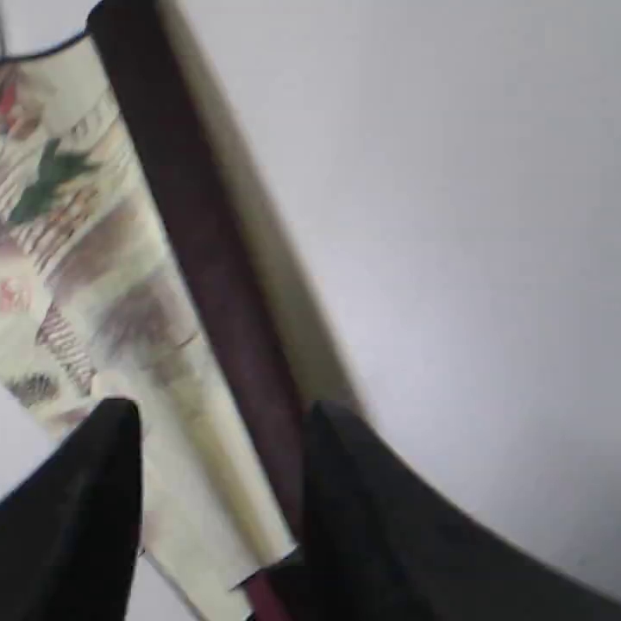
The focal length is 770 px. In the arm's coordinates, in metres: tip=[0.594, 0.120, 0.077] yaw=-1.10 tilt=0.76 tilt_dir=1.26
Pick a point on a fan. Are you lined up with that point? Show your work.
Fan: at (77, 250)
Going straight down, the gripper lands at: (404, 436)
Error right in the image: about -0.108 m
Error up in the image: about 0.055 m
Image right, in the arm's axes = (cos(yaw), sin(yaw)) = (cos(-1.10), sin(-1.10)) = (0.454, -0.891)
Image up, in the arm's axes = (-sin(yaw), cos(yaw)) = (0.891, 0.454)
Move = error right * image right + error up * image up = -0.108 * (0.454, -0.891) + 0.055 * (0.891, 0.454) = (0.000, 0.121) m
New position = tip + move = (0.594, 0.120) + (0.000, 0.121) = (0.594, 0.241) m
Length of the move = sqrt(0.000^2 + 0.121^2) = 0.121 m
Lined up (within 0.02 m)? 0.121 >= 0.02, so no
